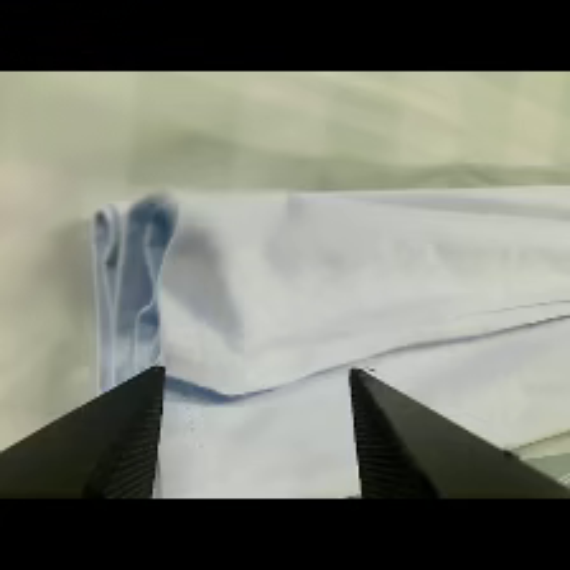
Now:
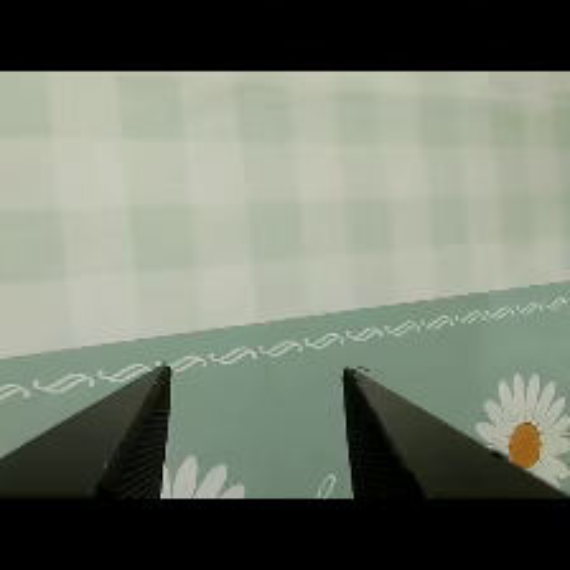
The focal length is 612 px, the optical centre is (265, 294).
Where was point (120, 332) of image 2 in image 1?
[247, 484]
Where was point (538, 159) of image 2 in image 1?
out of view
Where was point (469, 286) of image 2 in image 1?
out of view
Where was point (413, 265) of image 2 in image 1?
[560, 413]
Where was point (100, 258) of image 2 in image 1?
[247, 380]
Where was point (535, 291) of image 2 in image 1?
out of view
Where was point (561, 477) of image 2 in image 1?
out of view
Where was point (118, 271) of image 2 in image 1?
[264, 399]
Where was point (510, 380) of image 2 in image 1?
out of view
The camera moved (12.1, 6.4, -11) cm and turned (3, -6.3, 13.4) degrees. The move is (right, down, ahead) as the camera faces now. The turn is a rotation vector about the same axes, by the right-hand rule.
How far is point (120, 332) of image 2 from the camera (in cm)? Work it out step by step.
In image 1: (247, 484)
Lens distortion: small
With the camera's turn undone = (247, 484) rotated by (-3, 6.3, -13.4) degrees = (364, 512)
Parallax in x = 364 - 120 = 244 px
Pixels from centre = 364 - 265 = 99 px
Depth = (focal length * move right - pixels from centre * move ahead) / parallax = (612 * 12.1 - 99 * (-11)) / 244 = (7405.2 - (-1089)) / 244 = 8494.2 / 244 = 34.8 cm
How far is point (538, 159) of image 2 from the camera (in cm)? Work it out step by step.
In image 1: out of view, so can't triangulate
Depth by eye ~ 51.9 cm
